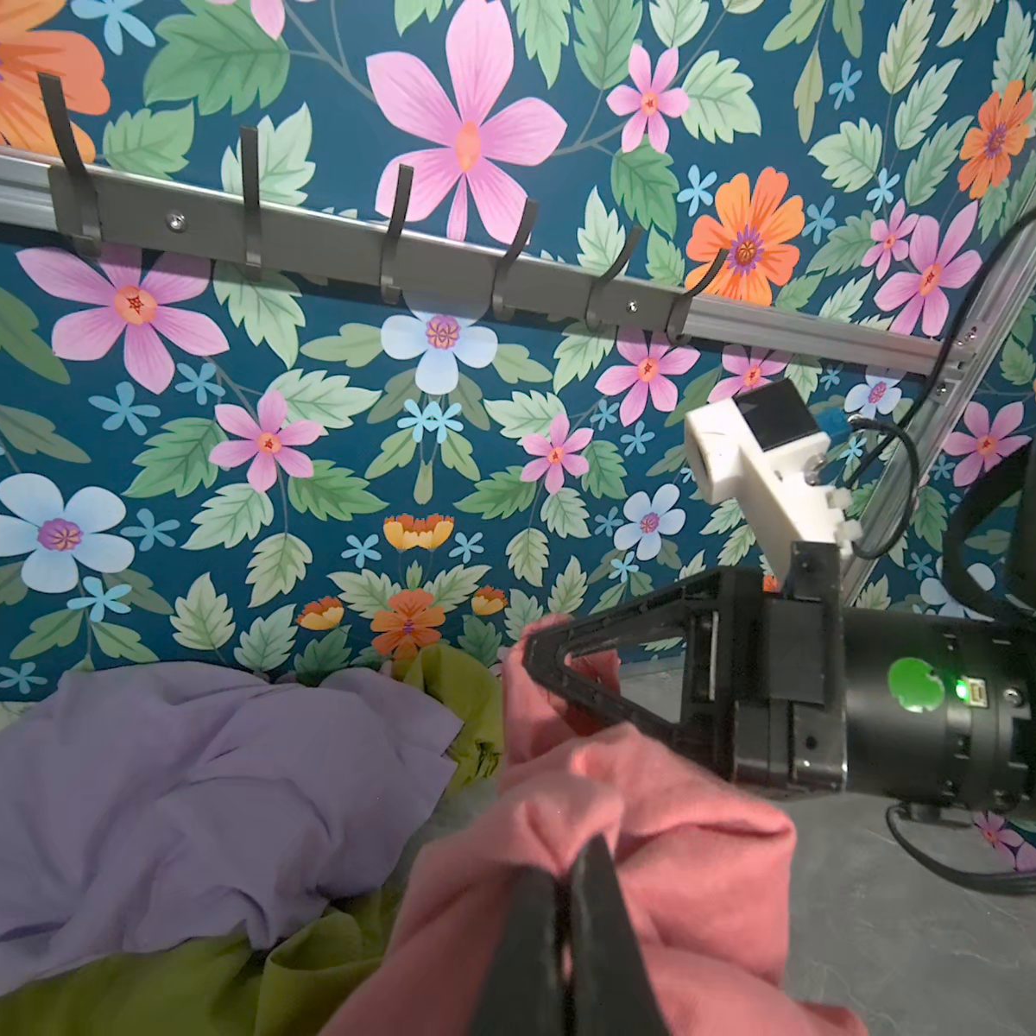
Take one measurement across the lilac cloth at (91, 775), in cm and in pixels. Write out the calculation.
Real span ≈ 17.9 cm
Edges: (65, 676), (138, 952)
Apparent span = √((138 - 65)² + (952 - 676)²) = 285 px
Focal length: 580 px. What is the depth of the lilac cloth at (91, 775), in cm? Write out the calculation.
Distance from the camera = focal length × real span / apparent span = 580 × 17.9 / 285 = 36.4 cm
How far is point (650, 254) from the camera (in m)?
0.461
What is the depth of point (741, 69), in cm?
41.1
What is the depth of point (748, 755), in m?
0.154
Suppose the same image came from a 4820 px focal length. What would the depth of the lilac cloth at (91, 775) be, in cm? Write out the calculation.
Distance from the camera = focal length × real span / apparent span = 4820 × 17.9 / 285 = 302.7 cm
